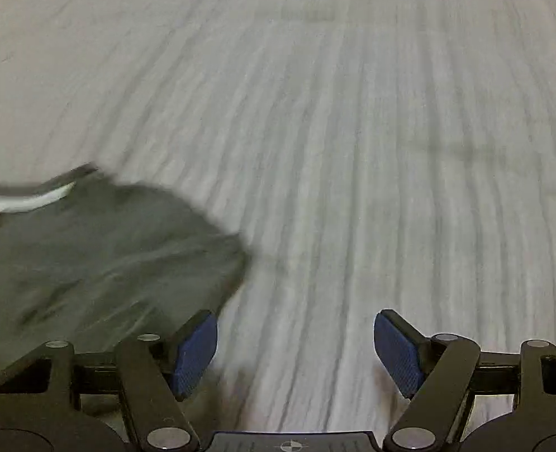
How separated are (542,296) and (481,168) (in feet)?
0.24

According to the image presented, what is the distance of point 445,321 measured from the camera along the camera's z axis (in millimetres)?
153

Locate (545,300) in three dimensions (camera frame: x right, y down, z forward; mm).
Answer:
(113, 32, 149)

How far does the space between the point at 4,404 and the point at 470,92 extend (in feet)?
0.85

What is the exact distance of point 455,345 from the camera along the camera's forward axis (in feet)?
0.29

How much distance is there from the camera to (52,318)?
15.4 cm

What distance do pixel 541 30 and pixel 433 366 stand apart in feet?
1.02

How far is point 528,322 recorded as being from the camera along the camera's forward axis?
0.15m

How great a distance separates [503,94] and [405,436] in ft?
0.75

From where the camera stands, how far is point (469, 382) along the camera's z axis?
2.91 inches

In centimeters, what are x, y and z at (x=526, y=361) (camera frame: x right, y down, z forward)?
(5.4, 3.0, 7.6)

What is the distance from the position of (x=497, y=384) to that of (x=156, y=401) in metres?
0.07

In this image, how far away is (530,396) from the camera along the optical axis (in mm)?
63

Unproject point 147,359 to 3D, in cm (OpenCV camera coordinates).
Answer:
(-2.9, 2.9, 8.5)

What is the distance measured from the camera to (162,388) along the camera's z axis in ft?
0.24

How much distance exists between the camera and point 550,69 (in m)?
0.23

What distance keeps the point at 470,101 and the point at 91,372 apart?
23.0 centimetres

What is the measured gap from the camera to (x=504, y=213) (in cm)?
17.4
